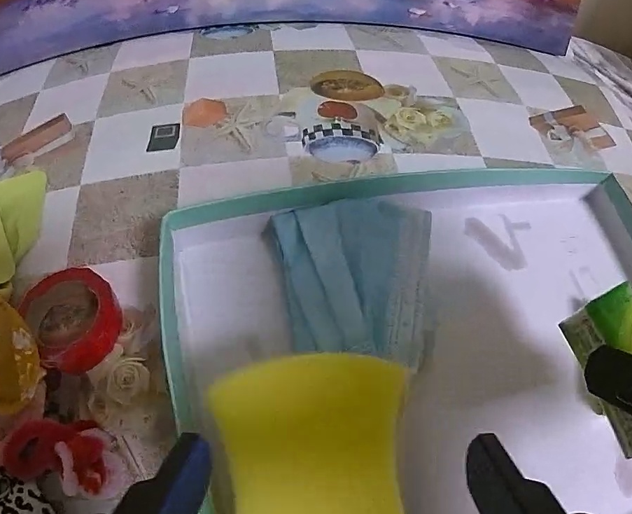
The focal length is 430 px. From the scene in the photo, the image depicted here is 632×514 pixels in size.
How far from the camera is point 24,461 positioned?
133 millimetres

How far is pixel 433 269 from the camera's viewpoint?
0.22 metres

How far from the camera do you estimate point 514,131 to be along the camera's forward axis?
299 mm

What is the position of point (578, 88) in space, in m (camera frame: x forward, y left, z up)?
(0.354, -0.258, 0.182)

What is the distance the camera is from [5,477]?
133 millimetres

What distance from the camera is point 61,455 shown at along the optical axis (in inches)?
5.22

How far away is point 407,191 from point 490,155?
0.10 m

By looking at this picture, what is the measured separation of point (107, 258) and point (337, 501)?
0.17 metres

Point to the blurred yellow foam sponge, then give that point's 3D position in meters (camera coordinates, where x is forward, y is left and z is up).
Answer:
(317, 484), at (0.133, 0.000, -0.078)

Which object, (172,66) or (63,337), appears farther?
(172,66)

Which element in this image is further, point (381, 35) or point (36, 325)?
point (381, 35)

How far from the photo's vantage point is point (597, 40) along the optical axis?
46.1cm

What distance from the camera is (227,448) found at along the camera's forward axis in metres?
0.14

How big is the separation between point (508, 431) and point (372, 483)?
0.09 metres

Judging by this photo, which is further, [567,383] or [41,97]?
[41,97]

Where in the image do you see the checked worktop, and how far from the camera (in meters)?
(114, 140), 0.261 meters

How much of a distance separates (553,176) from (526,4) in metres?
0.24

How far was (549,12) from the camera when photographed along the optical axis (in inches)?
13.93

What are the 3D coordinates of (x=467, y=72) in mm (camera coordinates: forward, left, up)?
(332, -126, 164)
